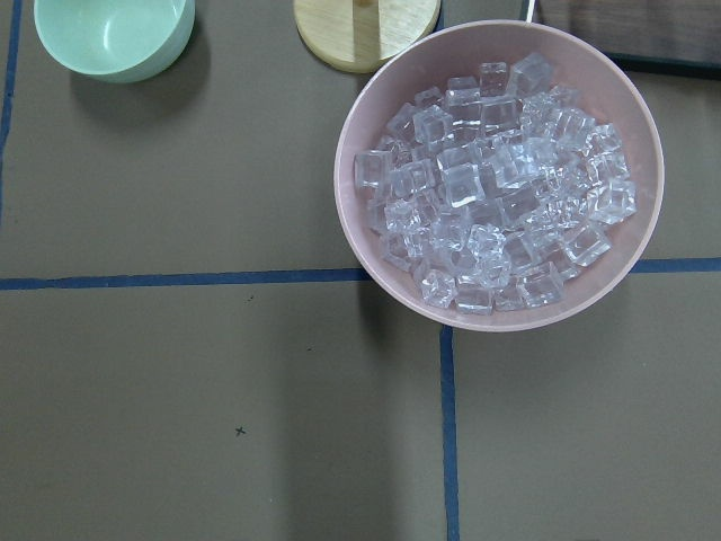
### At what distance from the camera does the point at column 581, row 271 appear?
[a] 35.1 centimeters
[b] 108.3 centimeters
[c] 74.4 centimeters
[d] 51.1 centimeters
[a]

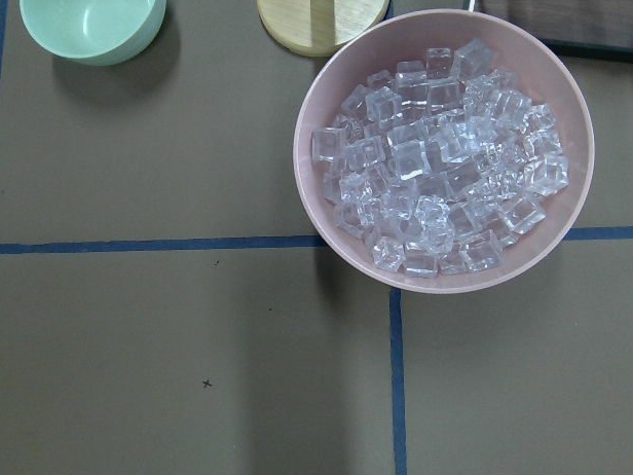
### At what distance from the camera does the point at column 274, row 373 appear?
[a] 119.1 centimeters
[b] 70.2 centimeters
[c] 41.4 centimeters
[c]

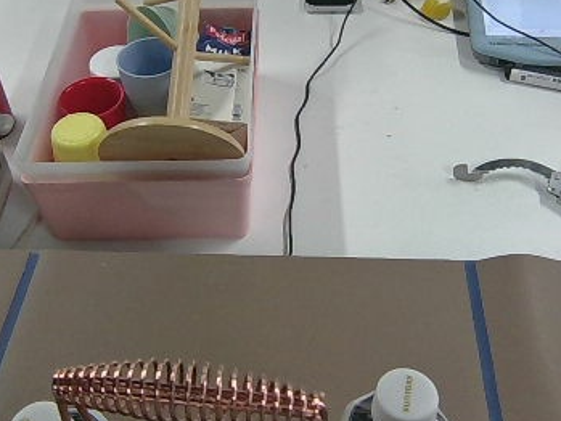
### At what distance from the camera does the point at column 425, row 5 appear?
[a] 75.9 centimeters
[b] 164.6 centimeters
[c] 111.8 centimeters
[c]

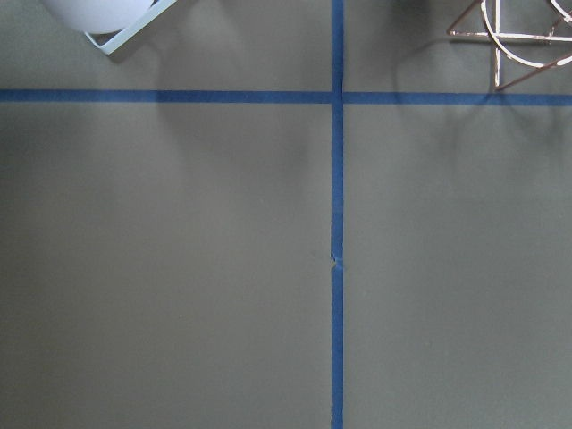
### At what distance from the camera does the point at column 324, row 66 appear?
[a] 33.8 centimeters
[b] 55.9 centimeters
[a]

